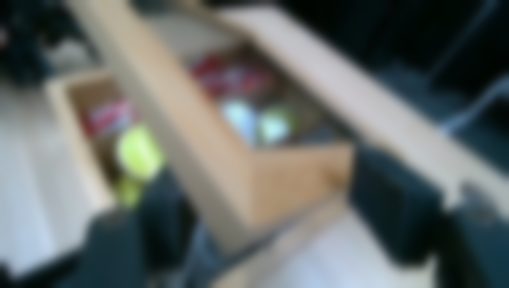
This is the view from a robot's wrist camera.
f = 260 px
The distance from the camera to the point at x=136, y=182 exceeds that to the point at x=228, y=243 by 138 mm.
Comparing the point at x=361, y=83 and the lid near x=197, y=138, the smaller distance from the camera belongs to the lid near x=197, y=138.
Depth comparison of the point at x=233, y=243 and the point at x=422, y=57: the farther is the point at x=422, y=57.
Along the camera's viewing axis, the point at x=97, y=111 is 249 mm out.
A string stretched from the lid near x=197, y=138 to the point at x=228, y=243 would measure 31 mm.
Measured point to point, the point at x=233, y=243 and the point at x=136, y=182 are 165 mm apart.
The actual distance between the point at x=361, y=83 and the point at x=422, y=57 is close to 1825 mm.
